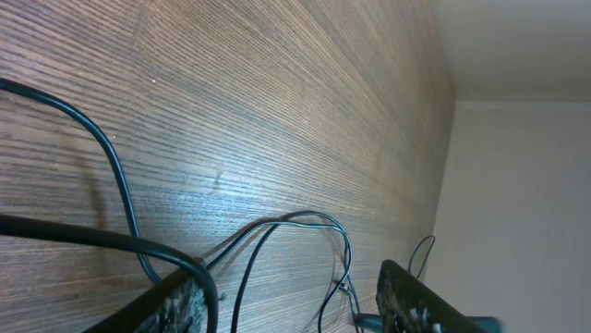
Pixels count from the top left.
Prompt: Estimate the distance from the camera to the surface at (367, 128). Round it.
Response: The camera sees the surface at (367, 128) at a depth of 14 inches.

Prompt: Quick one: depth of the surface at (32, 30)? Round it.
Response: The camera is separated from the surface at (32, 30) by 4 inches.

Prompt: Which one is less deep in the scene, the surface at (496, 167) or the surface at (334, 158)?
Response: Checking the surface at (496, 167) against the surface at (334, 158), the one with less depth is the surface at (334, 158).

